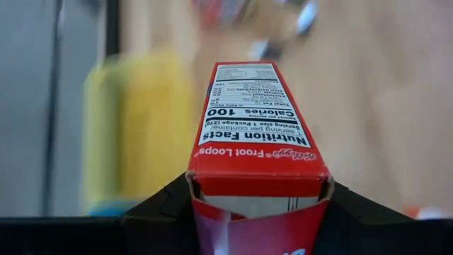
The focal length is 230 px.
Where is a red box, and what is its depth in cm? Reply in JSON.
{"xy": [260, 180], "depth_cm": 6.1}
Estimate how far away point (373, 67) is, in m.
0.29
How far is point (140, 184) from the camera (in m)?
0.33
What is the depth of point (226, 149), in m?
0.07
